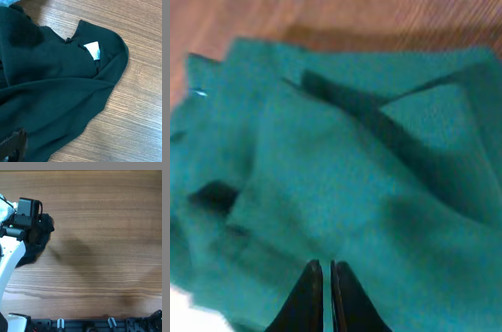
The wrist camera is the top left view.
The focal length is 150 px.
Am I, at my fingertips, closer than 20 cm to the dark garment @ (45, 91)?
Yes

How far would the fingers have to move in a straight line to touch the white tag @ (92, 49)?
Approximately 15.8 cm

